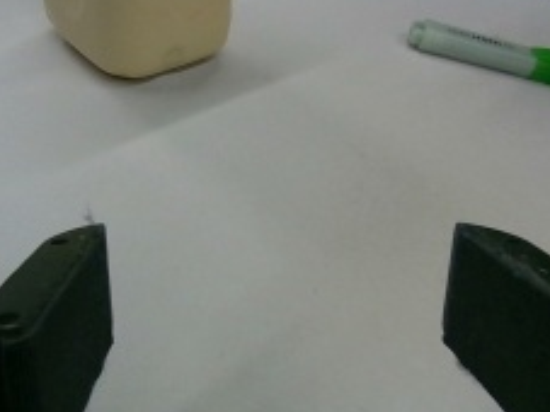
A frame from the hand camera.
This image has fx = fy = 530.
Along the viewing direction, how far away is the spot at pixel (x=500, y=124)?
~31.9 cm

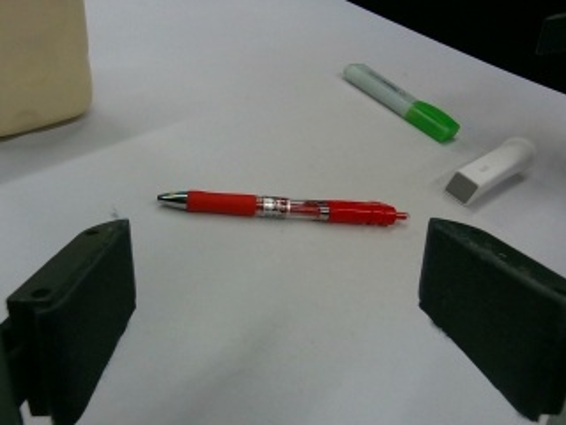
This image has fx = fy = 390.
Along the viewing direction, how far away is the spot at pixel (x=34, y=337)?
~6.0 cm

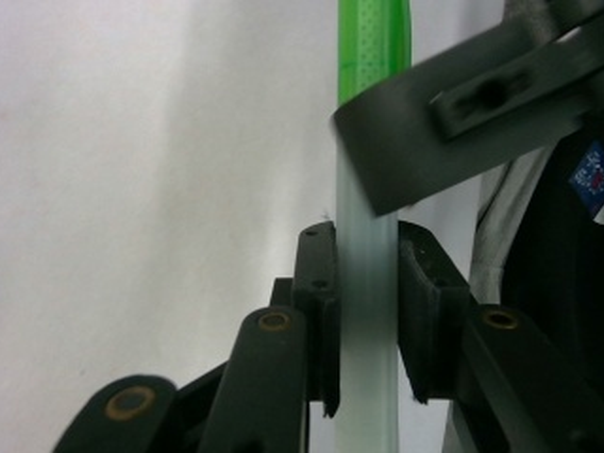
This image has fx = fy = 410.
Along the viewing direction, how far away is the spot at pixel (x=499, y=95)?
~7.0 cm

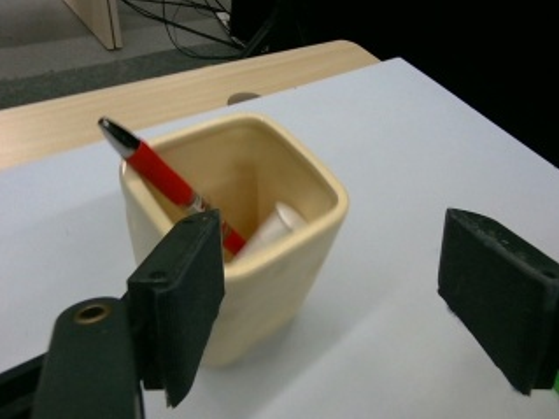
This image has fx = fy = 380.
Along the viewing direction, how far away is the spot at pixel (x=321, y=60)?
~53.6 cm

